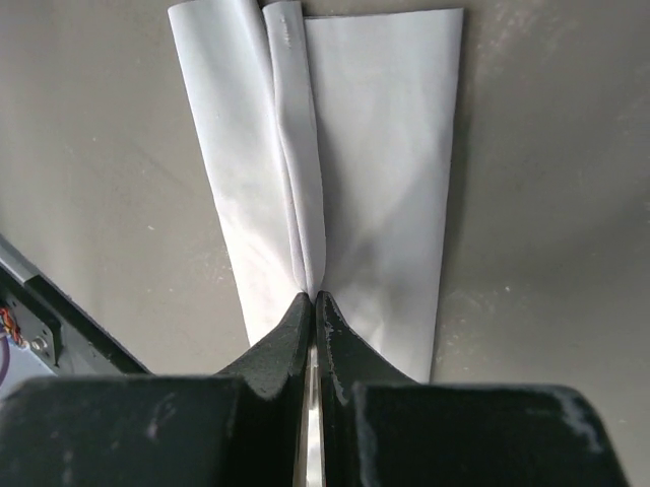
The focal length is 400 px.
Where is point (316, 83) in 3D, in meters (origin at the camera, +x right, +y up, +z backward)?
(-0.003, 0.050, -0.123)

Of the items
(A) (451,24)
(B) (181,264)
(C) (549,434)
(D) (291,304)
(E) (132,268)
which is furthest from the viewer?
(E) (132,268)

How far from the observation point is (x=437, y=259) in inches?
5.20

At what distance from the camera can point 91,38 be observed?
0.166 meters

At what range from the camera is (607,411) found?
0.424ft

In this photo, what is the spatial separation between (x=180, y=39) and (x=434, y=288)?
0.402ft

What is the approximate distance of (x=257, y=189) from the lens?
0.152 m

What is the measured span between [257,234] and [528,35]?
11.1 cm

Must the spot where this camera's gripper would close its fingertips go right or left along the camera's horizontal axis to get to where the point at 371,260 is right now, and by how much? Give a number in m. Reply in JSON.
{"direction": "right", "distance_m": 0.020}

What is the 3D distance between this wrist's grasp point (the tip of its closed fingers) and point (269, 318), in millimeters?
41

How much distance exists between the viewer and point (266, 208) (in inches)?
6.05

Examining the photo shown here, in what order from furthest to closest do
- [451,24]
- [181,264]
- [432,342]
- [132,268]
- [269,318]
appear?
[132,268]
[181,264]
[269,318]
[432,342]
[451,24]

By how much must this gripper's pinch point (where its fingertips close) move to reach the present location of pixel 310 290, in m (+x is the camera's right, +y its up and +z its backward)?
(-0.002, 0.004, 0.000)

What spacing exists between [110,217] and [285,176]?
0.140 m

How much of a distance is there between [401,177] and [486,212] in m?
0.028

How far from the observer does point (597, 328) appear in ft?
0.387

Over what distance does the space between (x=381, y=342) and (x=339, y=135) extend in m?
0.083

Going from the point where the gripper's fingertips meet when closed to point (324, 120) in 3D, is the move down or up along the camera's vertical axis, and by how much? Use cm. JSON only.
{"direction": "up", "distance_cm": 6.1}

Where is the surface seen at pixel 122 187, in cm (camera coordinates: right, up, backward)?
(-10.5, 3.1, -20.5)

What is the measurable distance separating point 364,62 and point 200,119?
0.223ft

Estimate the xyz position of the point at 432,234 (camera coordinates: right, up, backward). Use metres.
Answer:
(0.035, 0.004, -0.129)

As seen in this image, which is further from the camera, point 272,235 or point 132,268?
point 132,268

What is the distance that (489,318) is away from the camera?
0.442 feet

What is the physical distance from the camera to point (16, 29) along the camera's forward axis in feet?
0.615

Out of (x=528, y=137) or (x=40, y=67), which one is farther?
(x=40, y=67)

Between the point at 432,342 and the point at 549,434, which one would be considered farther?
the point at 432,342

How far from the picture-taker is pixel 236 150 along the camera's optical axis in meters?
0.149
